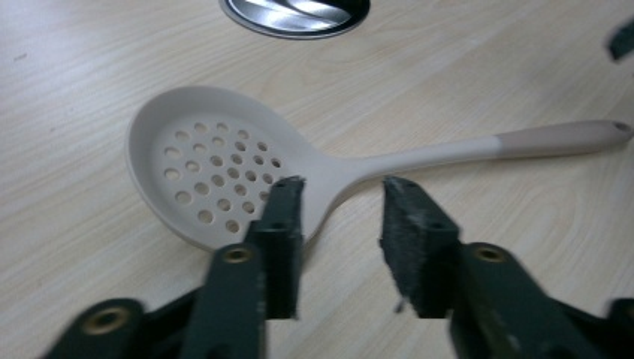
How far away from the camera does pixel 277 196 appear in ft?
0.31

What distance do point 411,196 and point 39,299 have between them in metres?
0.17

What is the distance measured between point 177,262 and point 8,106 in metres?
0.16

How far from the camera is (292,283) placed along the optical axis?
0.260 feet

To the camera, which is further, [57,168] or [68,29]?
[68,29]

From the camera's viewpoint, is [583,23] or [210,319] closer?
[210,319]

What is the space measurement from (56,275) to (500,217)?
0.25 m

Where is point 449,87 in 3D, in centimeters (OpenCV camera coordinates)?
(11.8, -8.2, 28.8)

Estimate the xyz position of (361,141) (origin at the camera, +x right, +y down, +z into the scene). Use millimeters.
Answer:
(32, -28, 234)

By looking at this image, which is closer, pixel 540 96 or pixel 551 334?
pixel 551 334

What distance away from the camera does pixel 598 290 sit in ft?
0.63

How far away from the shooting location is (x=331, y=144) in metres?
0.23

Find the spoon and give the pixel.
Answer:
(202, 169)

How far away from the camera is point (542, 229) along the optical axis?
211 mm

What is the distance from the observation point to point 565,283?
19.1cm

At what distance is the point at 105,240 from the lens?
16.8cm

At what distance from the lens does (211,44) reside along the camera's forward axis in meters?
0.28

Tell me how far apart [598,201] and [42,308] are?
344mm
